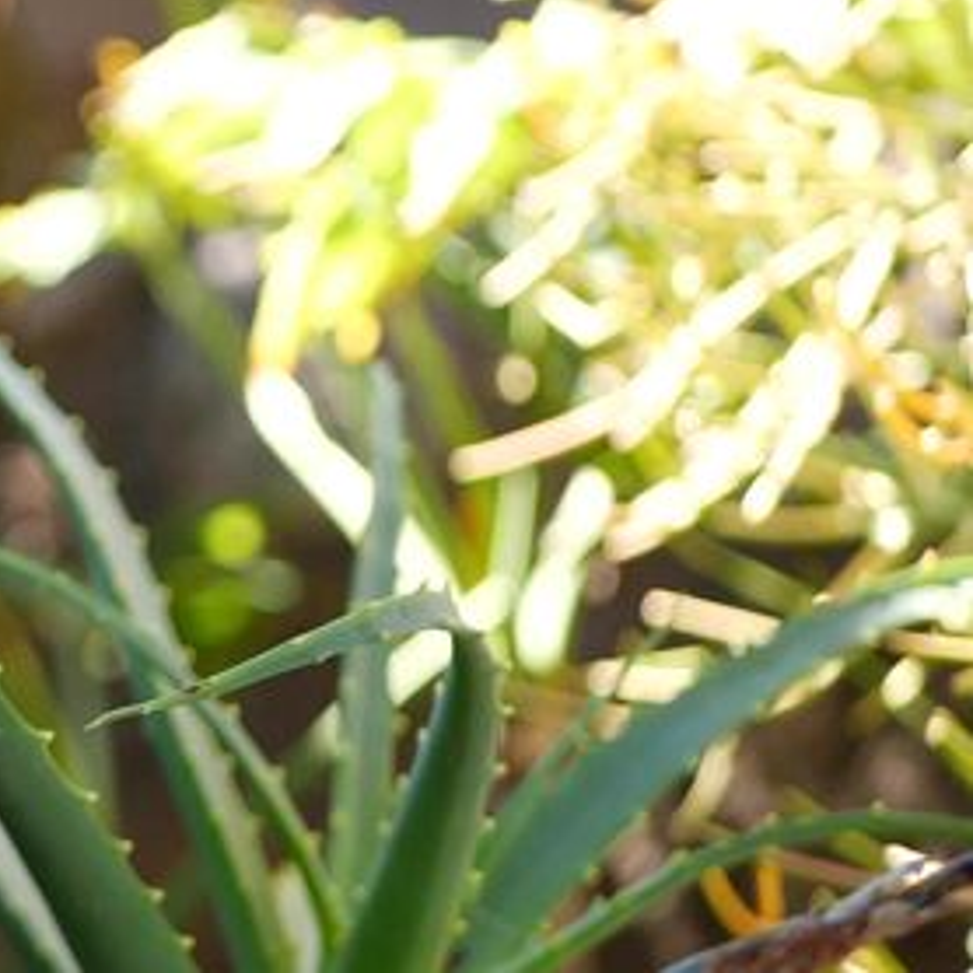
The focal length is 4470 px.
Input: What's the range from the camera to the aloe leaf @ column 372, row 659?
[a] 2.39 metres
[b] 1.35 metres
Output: [b] 1.35 metres
